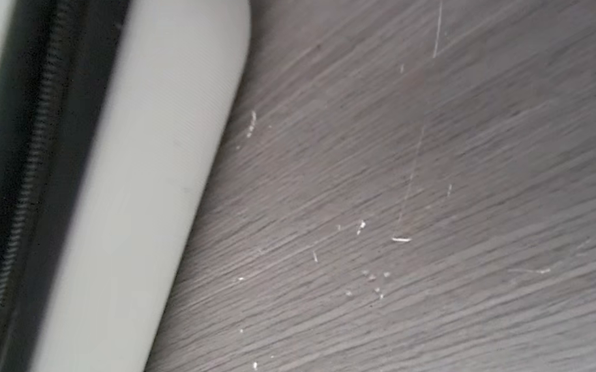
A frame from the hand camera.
the spot at pixel <254, 184> z distance from camera ... 0.217 m
the spot at pixel <122, 28> z distance from camera ... 0.143 m
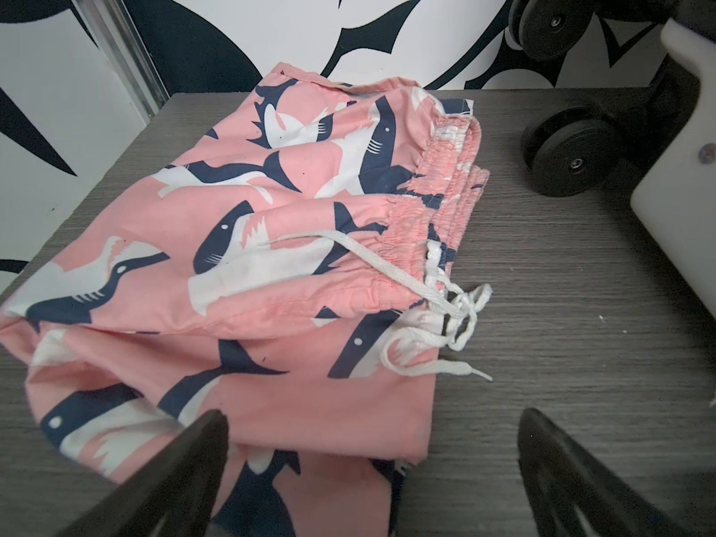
the spot at pixel <122, 383> z distance from camera ... 0.148 m
the spot at pixel <51, 422> z distance from camera ... 0.131 m
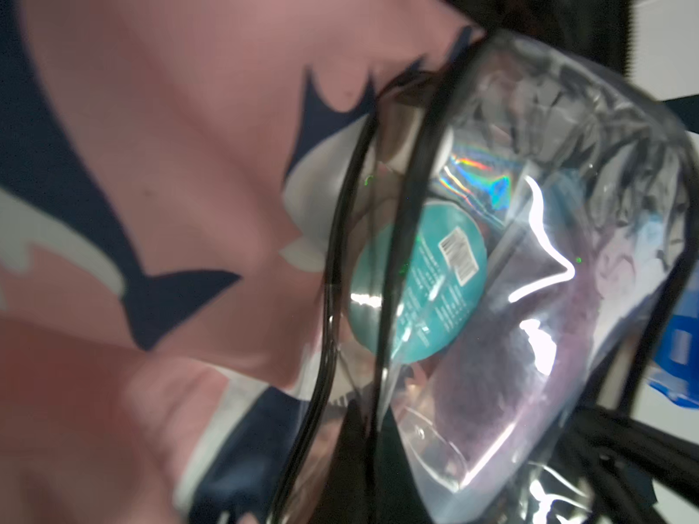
the spot at pixel <407, 438> z distance from camera ... 0.101 m
the spot at pixel <357, 421> z distance from camera ... 0.082 m
